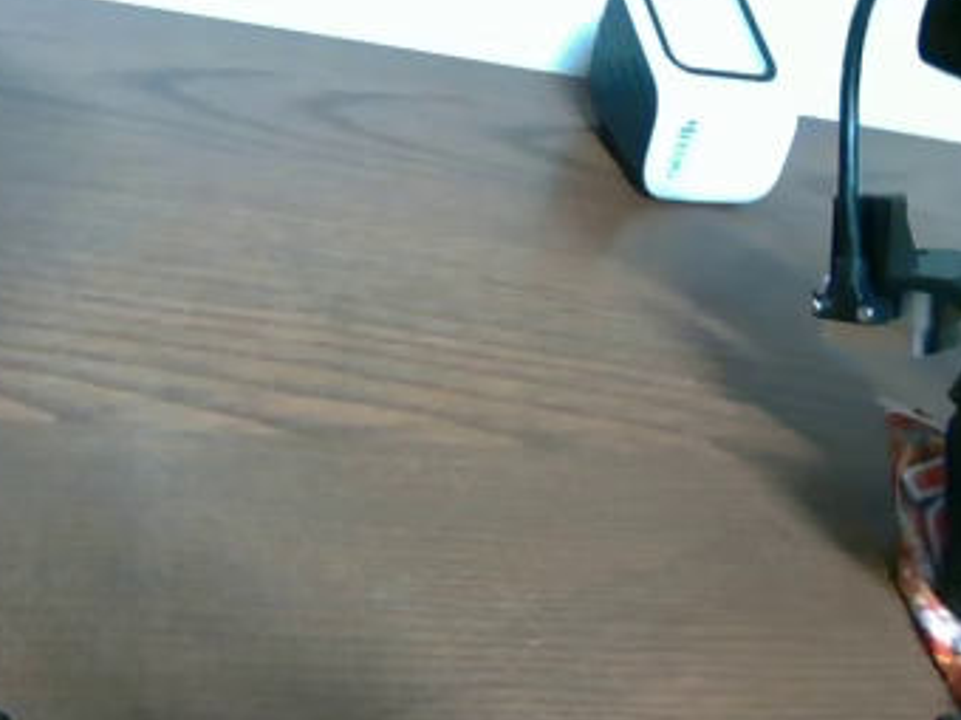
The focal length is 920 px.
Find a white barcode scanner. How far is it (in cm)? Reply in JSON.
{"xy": [696, 111], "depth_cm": 46.7}
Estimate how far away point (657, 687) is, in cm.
27.9
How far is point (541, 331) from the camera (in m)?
0.396
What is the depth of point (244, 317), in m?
0.359
